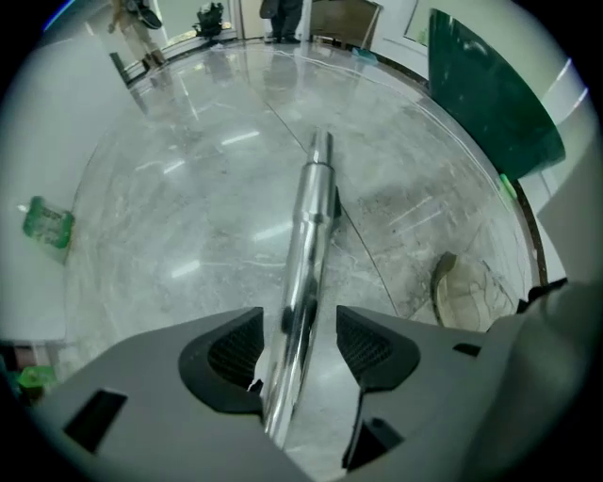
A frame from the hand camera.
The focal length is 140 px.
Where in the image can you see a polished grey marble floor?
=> x=188, y=216
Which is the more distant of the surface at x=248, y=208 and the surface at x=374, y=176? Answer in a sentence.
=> Of the surface at x=248, y=208 and the surface at x=374, y=176, the one sitting further away is the surface at x=374, y=176.
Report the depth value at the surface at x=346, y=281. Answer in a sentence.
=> The distance from the camera to the surface at x=346, y=281 is 15 centimeters.
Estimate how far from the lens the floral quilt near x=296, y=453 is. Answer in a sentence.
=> I can't tell, because I don't see any floral quilt.
